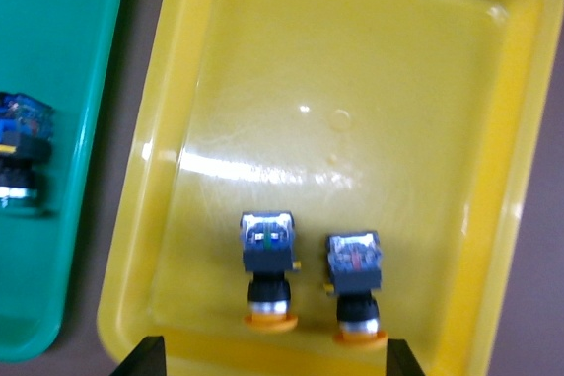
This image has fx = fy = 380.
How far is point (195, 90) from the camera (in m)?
0.273
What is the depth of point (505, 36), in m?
0.282
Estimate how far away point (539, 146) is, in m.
0.291
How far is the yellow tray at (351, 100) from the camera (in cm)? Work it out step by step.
Physical size ≈ 26.5 cm
Edges: (136, 128), (522, 207)
Size in the image = √((522 − 136)² + (207 − 128)²) = 394 px
Distance from the camera = focal length × physical size / size in the image = 380 × 26.5 / 394 = 25.6 cm
